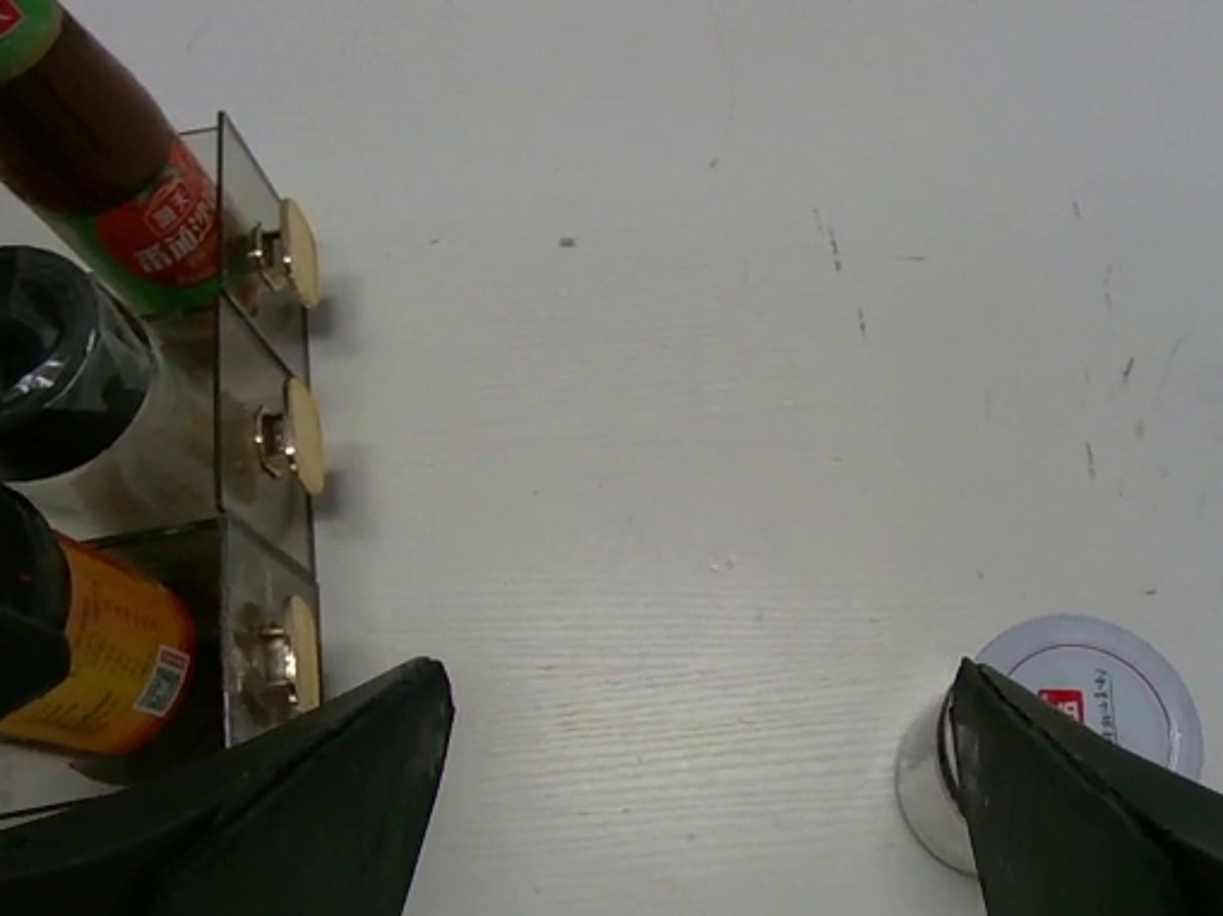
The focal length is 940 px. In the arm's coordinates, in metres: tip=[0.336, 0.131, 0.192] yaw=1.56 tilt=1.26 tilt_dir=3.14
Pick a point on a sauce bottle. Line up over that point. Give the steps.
Sauce bottle: pixel (68, 128)
Going straight down, the gripper lands at: (734, 824)
Error right in the picture ≈ -0.192 m
Error up in the picture ≈ 0.182 m
Picture right, in the arm's axes = (cos(yaw), sin(yaw)) = (cos(1.56), sin(1.56)) = (0.011, 1.000)
Picture up, in the arm's axes = (-sin(yaw), cos(yaw)) = (-1.000, 0.011)
Move = error right × picture right + error up × picture up = -0.192 × (0.011, 1.000) + 0.182 × (-1.000, 0.011) = (-0.184, -0.190) m
Goal = tip + move = (0.336, 0.131) + (-0.184, -0.190) = (0.152, -0.059) m
Distance to move = √((-0.184)² + (-0.190)²) = 0.264 m
Already lined up (within 0.02 m)? 0.264 ≥ 0.02, so no
